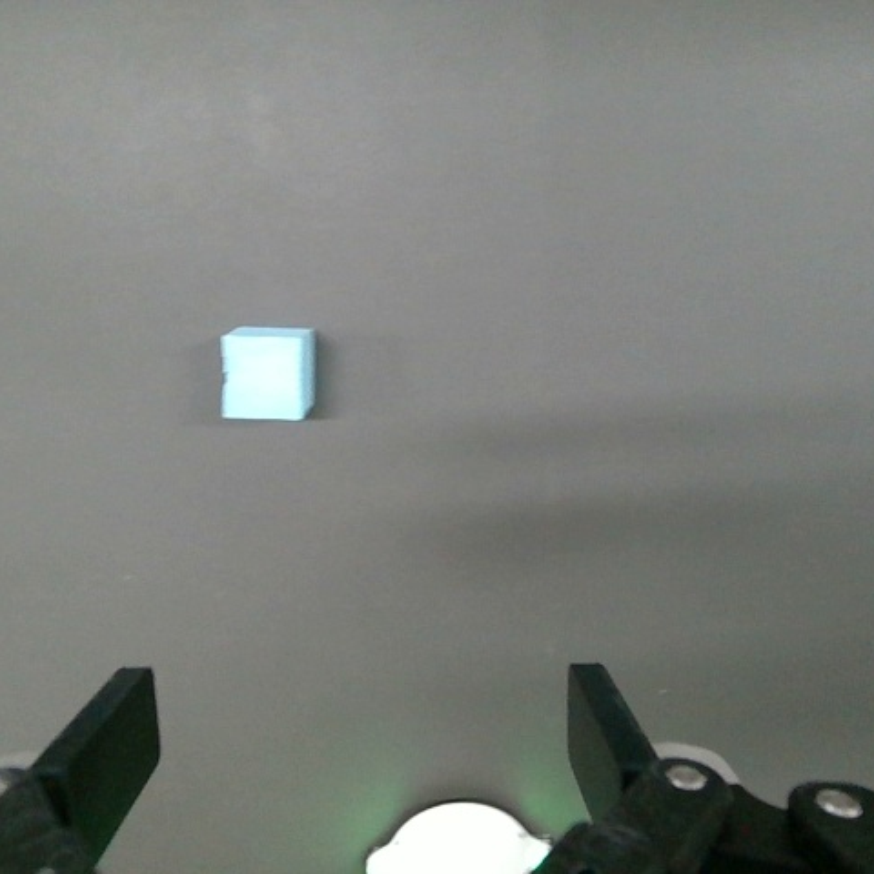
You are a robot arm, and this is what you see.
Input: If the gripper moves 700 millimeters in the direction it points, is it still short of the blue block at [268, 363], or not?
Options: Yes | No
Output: No
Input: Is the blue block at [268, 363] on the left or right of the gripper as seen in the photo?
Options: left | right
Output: left
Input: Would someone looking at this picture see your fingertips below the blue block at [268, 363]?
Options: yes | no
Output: yes
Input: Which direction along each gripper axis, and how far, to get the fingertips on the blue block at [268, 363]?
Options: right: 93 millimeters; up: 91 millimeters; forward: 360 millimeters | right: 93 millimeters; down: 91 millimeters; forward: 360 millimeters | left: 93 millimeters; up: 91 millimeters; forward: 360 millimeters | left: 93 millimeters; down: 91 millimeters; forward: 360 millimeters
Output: left: 93 millimeters; up: 91 millimeters; forward: 360 millimeters
